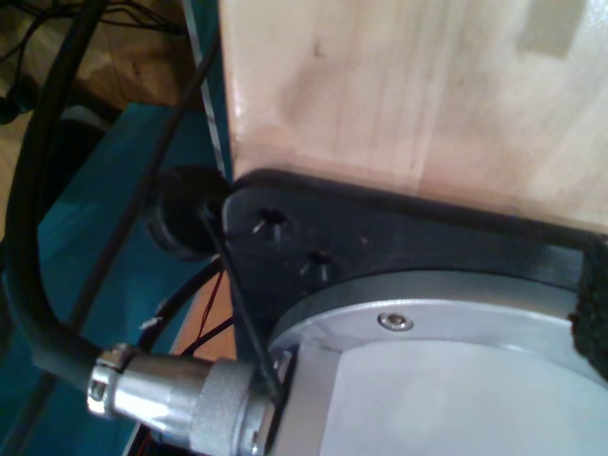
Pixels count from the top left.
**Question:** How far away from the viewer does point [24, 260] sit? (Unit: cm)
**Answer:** Looks like 18.0 centimeters.

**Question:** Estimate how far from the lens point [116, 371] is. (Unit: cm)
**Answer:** I'd say 15.0 centimeters.

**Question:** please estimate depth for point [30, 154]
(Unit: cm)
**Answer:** About 21.1 centimeters.

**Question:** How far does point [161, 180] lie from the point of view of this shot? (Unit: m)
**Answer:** 0.141 meters or so.

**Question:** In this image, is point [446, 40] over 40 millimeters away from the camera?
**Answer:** yes

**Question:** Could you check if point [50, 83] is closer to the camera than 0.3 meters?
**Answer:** yes

